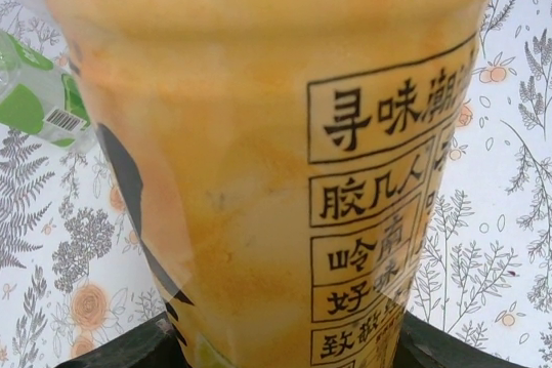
How far are the tips of the gripper jaws from the green bottle (centimetres)? Reply in plain English. Straight-line range from the fingertips to the green bottle: 27.8 centimeters.
